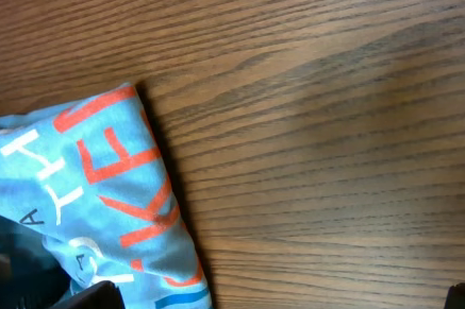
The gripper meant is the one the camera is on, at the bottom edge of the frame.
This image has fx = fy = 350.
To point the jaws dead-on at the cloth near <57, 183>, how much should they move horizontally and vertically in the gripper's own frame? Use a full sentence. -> It's 0.148 metres left and 0.027 metres down in the gripper's frame.
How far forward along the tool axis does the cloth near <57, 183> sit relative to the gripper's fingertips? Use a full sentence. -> In the gripper's forward direction, the gap from the tips to the cloth near <57, 183> measures 0.129 metres.
